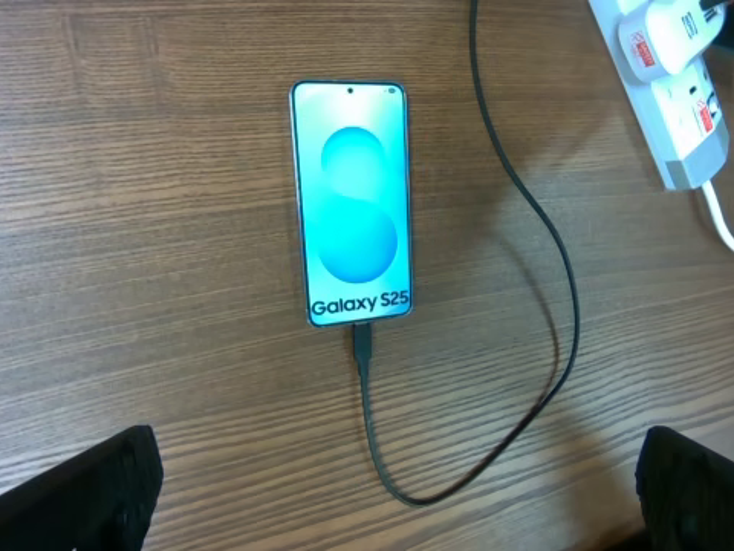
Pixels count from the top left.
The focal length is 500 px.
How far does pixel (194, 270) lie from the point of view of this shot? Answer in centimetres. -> 29.2 centimetres from the camera.
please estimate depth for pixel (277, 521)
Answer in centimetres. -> Its depth is about 33.3 centimetres.
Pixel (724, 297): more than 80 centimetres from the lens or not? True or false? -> false
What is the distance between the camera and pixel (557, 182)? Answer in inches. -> Roughly 14.1 inches from the viewpoint.
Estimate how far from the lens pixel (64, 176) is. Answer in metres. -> 0.265 metres from the camera.
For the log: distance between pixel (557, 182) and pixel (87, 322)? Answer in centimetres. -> Approximately 31.7 centimetres.
